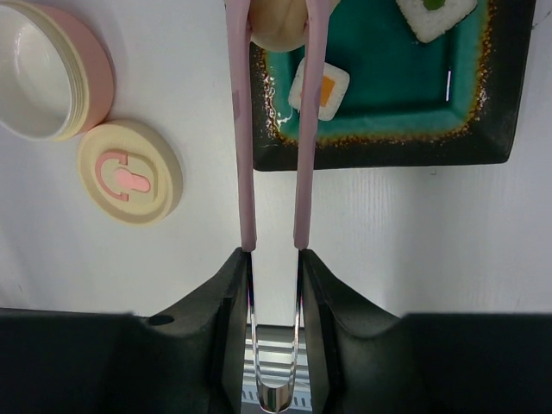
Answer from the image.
- How much distance separates the camera from the dark teal-topped tray @ (387, 96)? Tell me briefly.
- I'd say 0.267 m.
- How much distance separates the camera from the point at (161, 15)? Tell me briefly.
- I'd say 0.289 m.
- How much distance separates the camera from the point at (241, 68)? Tell me briefly.
- I'd say 0.113 m.
- How much distance separates the camera from the lunch box @ (52, 78)? Tell me briefly.
- I'd say 0.340 m.
